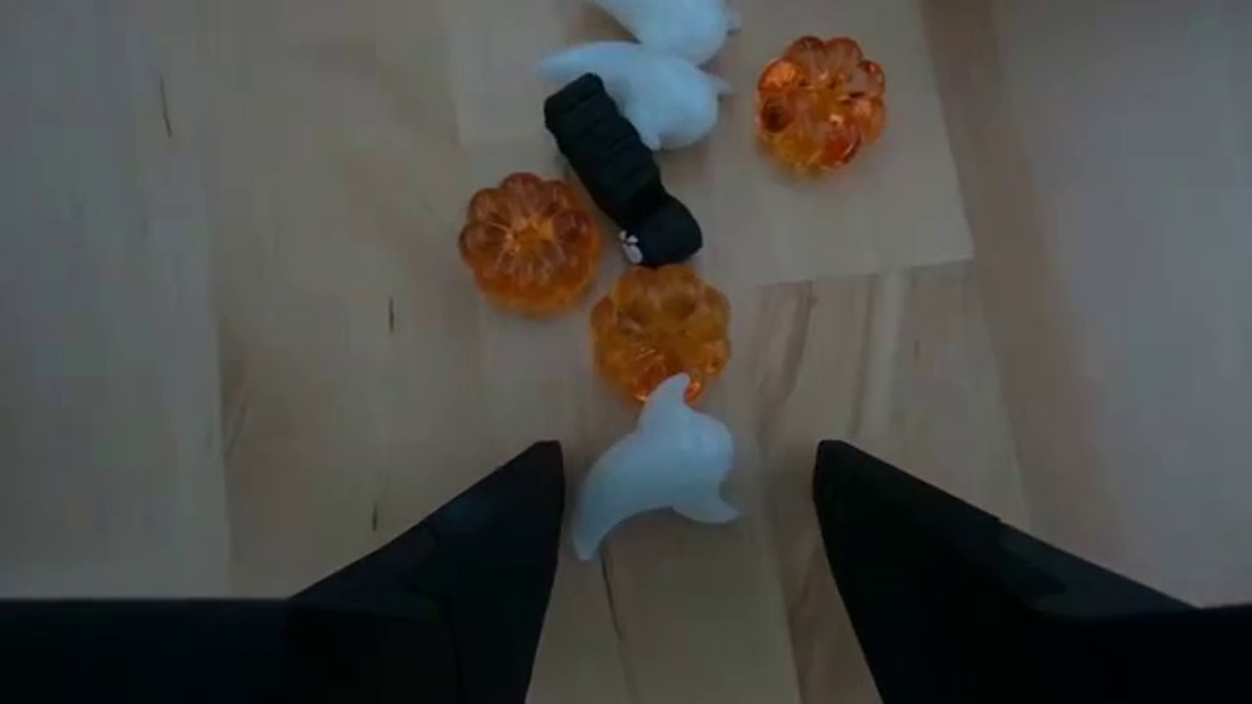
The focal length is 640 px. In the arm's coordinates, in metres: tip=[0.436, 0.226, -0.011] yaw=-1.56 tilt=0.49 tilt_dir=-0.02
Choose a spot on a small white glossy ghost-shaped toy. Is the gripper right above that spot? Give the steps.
Small white glossy ghost-shaped toy: at (656, 470)
Where the gripper would land: (688, 463)
Offset right in the image ~ -0.005 m
Offset up in the image ~ -0.001 m
Image right, in the arm's axes = (cos(yaw), sin(yaw)) = (cos(-1.56), sin(-1.56)) = (0.011, -1.000)
Image up, in the arm's axes = (-sin(yaw), cos(yaw)) = (1.000, 0.011)
Move = offset right * image right + offset up * image up = -0.005 * (0.011, -1.000) + (-0.001) * (1.000, 0.011) = (-0.001, 0.005) m
Goal = tip + move = (0.436, 0.226) + (-0.001, 0.005) = (0.435, 0.231) m
Length of the move = sqrt((-0.001)**2 + 0.005**2) = 0.005 m
Lined up (within 0.02 m)? 0.005 < 0.02, so yes
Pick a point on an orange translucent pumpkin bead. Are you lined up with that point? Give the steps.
Orange translucent pumpkin bead: at (662, 327)
Where the gripper would land: (688, 463)
Offset right in the image ~ -0.005 m
Offset up in the image ~ 0.022 m
Image right, in the arm's axes = (cos(yaw), sin(yaw)) = (cos(-1.56), sin(-1.56)) = (0.011, -1.000)
Image up, in the arm's axes = (-sin(yaw), cos(yaw)) = (1.000, 0.011)
Move = offset right * image right + offset up * image up = -0.005 * (0.011, -1.000) + 0.022 * (1.000, 0.011) = (0.022, 0.005) m
Goal = tip + move = (0.436, 0.226) + (0.022, 0.005) = (0.458, 0.231) m
Length of the move = sqrt(0.022**2 + 0.005**2) = 0.023 m
Lined up (within 0.02 m)? 0.023 >= 0.02, so no
